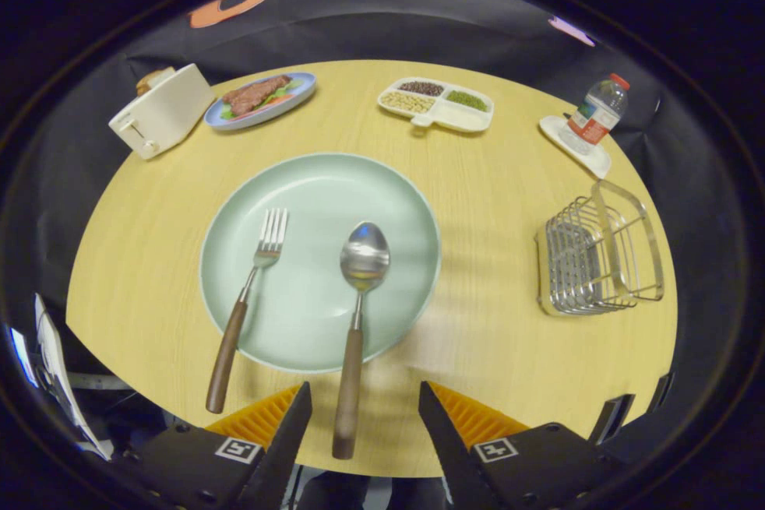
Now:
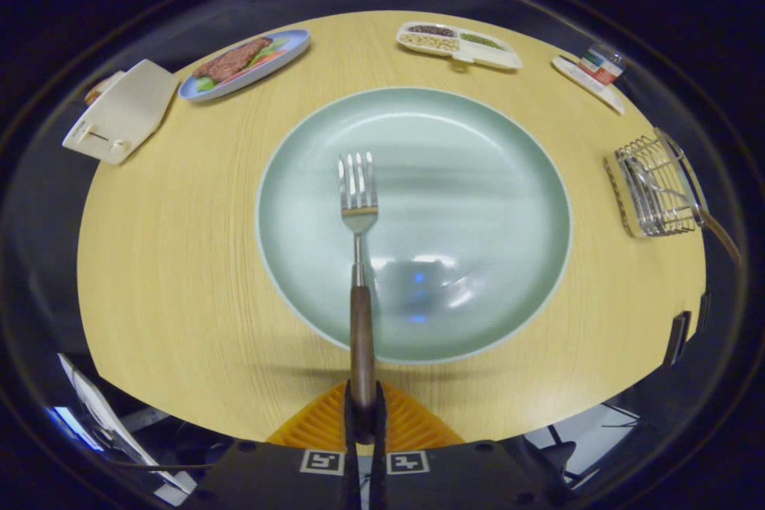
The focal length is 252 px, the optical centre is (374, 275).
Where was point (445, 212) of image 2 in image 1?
[332, 261]
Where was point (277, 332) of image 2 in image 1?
[199, 322]
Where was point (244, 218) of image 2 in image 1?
[207, 237]
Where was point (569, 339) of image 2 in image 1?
hidden
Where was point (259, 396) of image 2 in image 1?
[175, 366]
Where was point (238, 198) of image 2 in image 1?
[209, 221]
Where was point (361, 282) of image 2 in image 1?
[243, 299]
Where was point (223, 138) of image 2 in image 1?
[219, 169]
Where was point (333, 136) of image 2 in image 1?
[278, 189]
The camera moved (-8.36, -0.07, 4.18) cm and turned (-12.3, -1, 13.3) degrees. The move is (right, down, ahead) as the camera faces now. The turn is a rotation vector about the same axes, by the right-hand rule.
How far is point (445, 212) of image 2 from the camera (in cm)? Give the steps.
Same point in image 1: (332, 261)
Lens distortion: too large to triangulate
Depth ≈ 15.4 cm
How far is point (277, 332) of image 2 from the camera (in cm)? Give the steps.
Same point in image 1: (199, 322)
Lens distortion: too large to triangulate
Depth ≈ 16.3 cm
